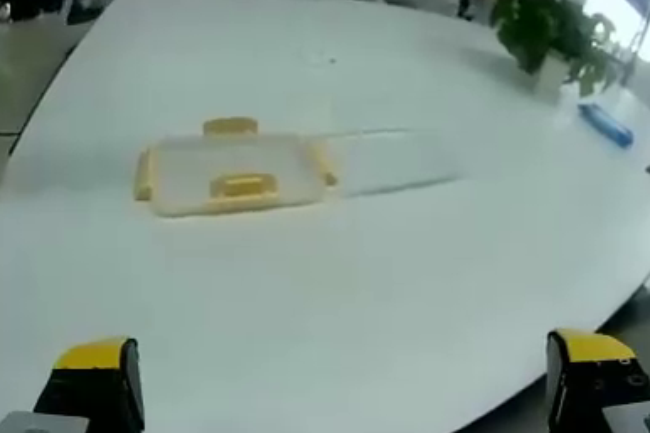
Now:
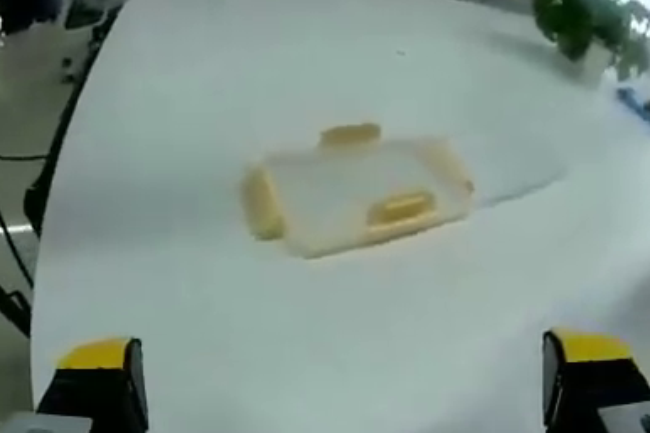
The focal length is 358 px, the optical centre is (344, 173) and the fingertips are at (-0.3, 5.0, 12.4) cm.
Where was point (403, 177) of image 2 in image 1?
[260, 163]
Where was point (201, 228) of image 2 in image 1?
[98, 188]
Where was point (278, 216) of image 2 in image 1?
[148, 184]
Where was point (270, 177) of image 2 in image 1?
[152, 155]
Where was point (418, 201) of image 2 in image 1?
[254, 181]
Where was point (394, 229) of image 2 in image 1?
[237, 204]
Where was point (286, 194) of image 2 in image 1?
[161, 168]
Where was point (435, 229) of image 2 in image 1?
[284, 209]
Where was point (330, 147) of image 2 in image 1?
[213, 135]
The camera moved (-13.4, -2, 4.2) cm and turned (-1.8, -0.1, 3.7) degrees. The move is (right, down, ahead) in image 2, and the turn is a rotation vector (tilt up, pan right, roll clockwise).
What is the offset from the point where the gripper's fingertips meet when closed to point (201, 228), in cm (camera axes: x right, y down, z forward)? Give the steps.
Match in image 1: (98, 188)
Lens distortion: too large to triangulate
Depth by eye ~ 25.5 cm
Right of the camera ~ -10.9 cm
Down from the camera ~ 4.1 cm
From the fingertips = (right, down, depth) - fingertips = (-10.9, 4.1, 25.5) - (-0.3, 5.0, 12.4) = (-10.6, -0.9, 13.1) cm
Between the fingers? no
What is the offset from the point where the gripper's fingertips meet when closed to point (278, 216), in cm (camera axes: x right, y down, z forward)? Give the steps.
Match in image 1: (148, 184)
Lens distortion: too large to triangulate
Depth by eye ~ 26.7 cm
Right of the camera = (x - centre x) * depth / focal length = (278 - 344) * 26.7 / 358 = -4.9 cm
Down from the camera = (y - centre y) * depth / focal length = (216 - 173) * 26.7 / 358 = 3.2 cm
From the fingertips = (right, down, depth) - fingertips = (-4.9, 3.2, 26.7) - (-0.3, 5.0, 12.4) = (-4.6, -1.8, 14.3) cm
Between the fingers? no
